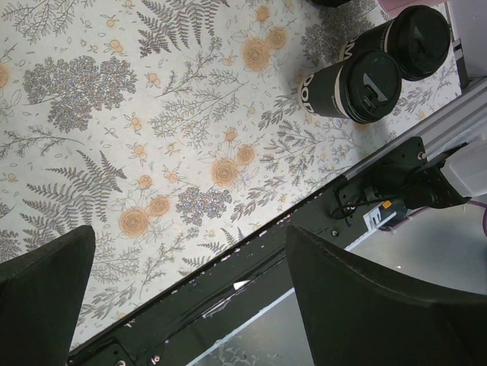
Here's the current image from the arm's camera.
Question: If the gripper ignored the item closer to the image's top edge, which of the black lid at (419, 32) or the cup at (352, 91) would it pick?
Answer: the cup

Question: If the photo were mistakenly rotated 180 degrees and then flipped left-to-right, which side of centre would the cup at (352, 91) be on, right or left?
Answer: right

